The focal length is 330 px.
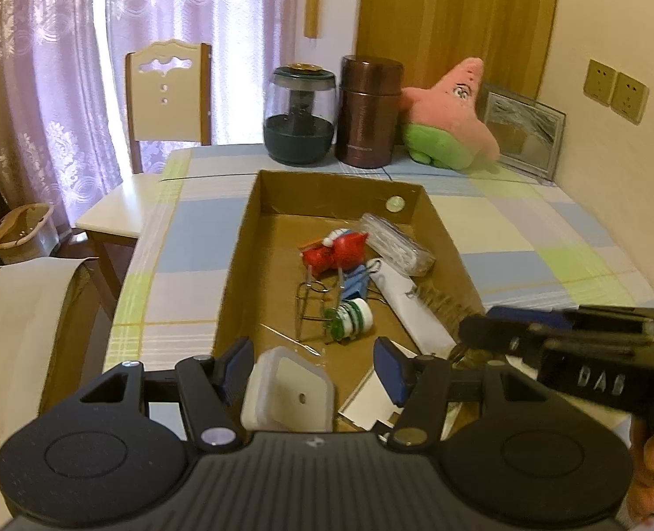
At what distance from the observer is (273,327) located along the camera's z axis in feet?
0.962

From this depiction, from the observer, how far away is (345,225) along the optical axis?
425 mm

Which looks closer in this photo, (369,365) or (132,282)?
(369,365)

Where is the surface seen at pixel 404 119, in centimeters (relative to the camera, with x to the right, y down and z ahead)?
(14.8, -27.5, 56.4)

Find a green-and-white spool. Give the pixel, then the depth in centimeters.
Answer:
(349, 320), 27.7 centimeters

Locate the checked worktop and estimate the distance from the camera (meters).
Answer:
(520, 229), 0.469 meters

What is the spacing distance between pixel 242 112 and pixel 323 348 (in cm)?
132.6

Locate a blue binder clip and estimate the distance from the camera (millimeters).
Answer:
(354, 286), 324 millimeters

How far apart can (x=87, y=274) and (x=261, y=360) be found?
31.73 inches

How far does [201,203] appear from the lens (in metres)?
0.434

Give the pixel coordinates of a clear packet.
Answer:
(396, 244)

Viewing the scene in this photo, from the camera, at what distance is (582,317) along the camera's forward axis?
15.0 cm

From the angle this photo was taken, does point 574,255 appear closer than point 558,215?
Yes

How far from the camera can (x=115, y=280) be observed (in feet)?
3.582

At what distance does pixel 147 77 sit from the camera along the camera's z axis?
36.18 inches

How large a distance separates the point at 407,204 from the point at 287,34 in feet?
3.862

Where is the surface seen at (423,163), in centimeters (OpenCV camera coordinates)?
(19.1, -19.8, 60.0)

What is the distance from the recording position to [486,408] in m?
0.069

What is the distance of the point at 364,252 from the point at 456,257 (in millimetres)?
97

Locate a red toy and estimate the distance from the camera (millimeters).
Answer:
(336, 250), 332 millimeters

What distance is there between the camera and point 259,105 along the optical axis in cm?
130.2

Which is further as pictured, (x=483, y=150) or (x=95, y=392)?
(x=483, y=150)

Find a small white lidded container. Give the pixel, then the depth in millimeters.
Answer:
(289,390), 201 millimeters
